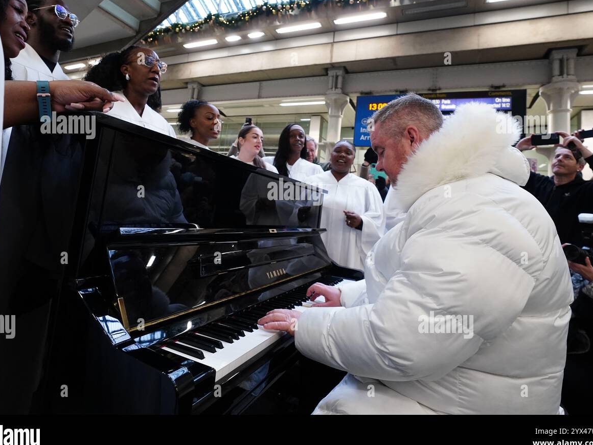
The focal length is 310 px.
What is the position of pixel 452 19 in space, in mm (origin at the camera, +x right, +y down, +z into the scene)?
(3662, -4772, 7240)

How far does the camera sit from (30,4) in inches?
76.9

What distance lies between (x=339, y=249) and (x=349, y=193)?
69 centimetres

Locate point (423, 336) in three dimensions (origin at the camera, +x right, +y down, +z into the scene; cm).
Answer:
(36, 32, 89)

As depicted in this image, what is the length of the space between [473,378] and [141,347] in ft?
3.42

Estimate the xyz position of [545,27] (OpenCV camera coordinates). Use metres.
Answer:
(5.30, -4.15, 6.58)

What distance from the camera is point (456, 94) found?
24.4 ft

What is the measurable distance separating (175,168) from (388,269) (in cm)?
99

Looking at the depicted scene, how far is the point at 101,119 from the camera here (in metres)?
1.04

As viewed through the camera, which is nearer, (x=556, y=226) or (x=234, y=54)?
(x=556, y=226)

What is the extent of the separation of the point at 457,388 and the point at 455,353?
202 mm

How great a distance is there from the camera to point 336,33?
8298mm

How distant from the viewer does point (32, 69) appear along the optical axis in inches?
68.1

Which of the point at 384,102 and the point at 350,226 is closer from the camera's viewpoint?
the point at 350,226

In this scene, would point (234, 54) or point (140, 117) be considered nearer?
point (140, 117)

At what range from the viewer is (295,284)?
6.42 ft

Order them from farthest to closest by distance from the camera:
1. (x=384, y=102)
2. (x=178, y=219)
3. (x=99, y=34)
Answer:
(x=384, y=102)
(x=99, y=34)
(x=178, y=219)

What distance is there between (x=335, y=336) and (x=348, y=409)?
0.25m

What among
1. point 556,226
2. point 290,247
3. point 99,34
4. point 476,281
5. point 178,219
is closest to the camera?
point 476,281

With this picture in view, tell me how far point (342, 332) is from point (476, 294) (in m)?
0.42

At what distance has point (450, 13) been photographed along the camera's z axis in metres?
7.19

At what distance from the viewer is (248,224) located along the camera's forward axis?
1857 mm

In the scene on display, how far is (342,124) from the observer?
13167 mm
